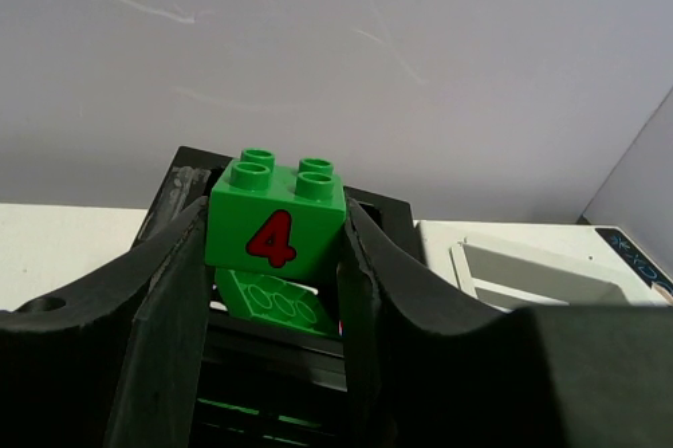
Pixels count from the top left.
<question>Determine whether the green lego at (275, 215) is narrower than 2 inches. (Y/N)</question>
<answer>Y</answer>
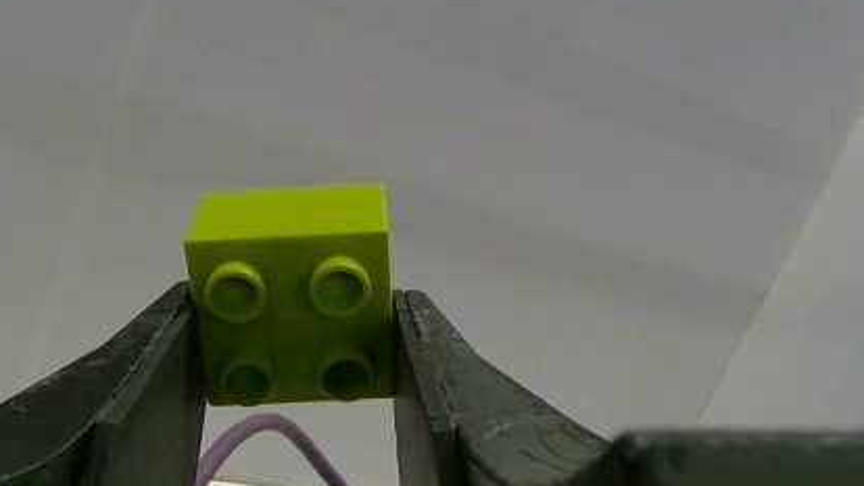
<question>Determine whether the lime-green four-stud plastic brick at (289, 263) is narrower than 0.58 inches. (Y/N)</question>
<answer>N</answer>
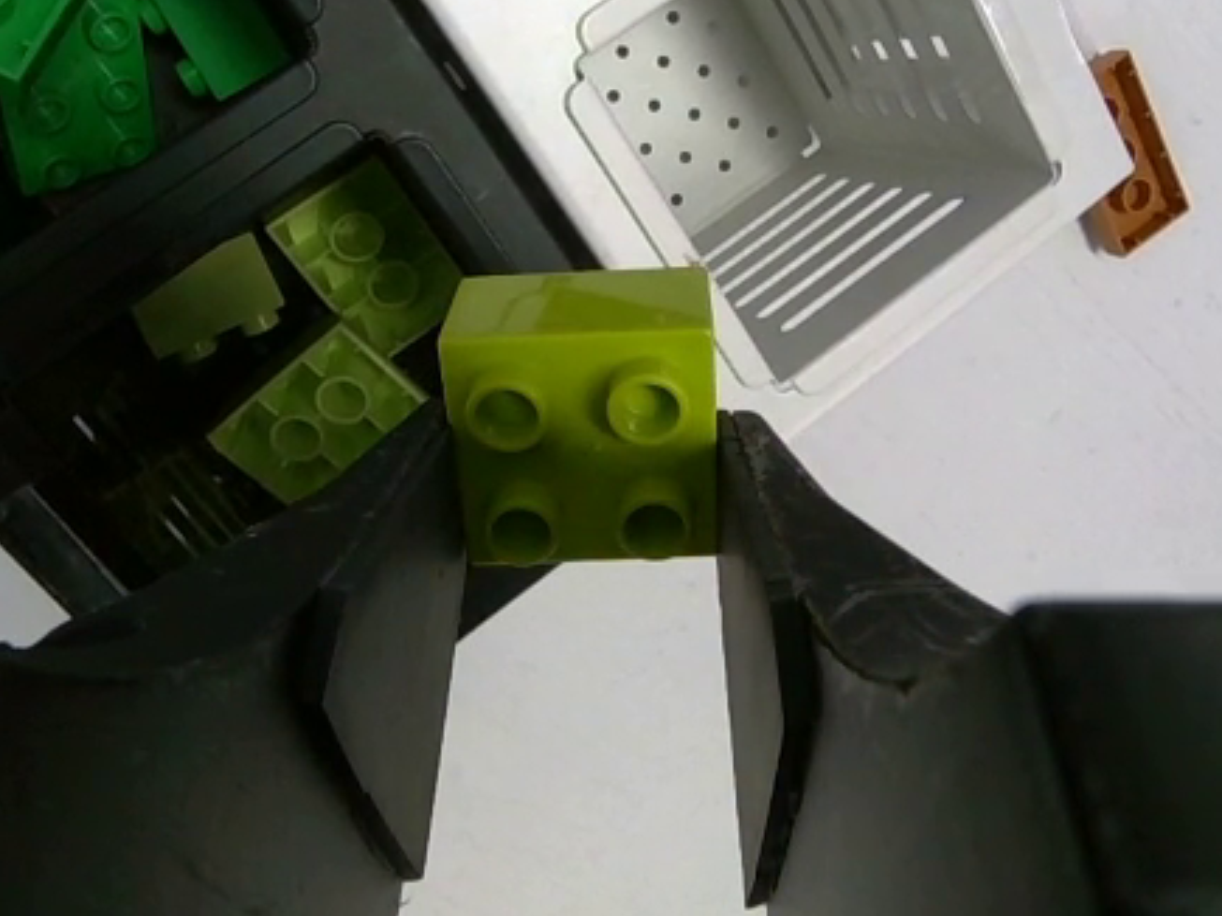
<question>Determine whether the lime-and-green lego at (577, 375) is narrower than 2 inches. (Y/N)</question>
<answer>Y</answer>
